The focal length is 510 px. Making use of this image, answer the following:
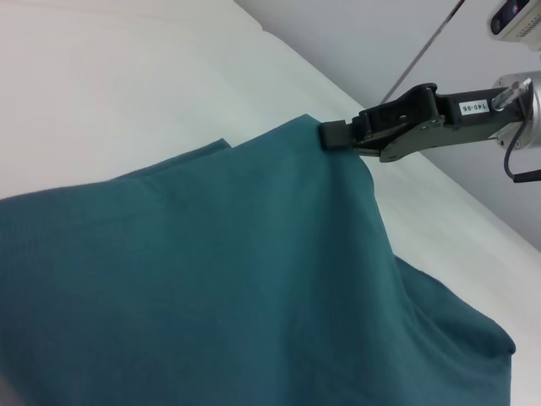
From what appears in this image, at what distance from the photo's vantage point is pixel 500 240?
609 millimetres

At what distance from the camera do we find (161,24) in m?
0.536

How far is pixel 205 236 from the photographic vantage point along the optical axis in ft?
0.956

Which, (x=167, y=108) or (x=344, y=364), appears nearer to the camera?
(x=344, y=364)

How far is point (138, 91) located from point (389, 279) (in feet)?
0.762

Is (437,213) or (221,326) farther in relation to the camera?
(437,213)

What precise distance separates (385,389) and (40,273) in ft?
0.596

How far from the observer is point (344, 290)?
31.8 centimetres

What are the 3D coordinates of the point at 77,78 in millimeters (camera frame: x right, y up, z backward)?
(-131, 90, -362)

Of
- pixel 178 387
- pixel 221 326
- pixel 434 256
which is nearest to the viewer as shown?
pixel 178 387

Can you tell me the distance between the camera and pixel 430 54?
0.704 m

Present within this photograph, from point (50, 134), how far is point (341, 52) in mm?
550

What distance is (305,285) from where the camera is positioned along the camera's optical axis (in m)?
0.312

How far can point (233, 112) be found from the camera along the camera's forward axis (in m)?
0.467

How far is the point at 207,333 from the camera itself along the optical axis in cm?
24.2

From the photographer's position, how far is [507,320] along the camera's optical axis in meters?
0.447

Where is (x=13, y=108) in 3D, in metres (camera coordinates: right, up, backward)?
(-0.144, 0.056, -0.298)

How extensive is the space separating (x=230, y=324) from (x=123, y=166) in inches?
4.86

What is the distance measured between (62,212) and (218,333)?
93mm

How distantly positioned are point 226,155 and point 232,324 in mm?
143

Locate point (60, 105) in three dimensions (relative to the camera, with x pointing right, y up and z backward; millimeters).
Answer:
(-129, 64, -327)

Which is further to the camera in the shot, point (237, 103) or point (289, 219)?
point (237, 103)

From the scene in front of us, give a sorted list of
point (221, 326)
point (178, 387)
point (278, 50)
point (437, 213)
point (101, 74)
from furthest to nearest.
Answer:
point (278, 50) > point (437, 213) > point (101, 74) > point (221, 326) > point (178, 387)
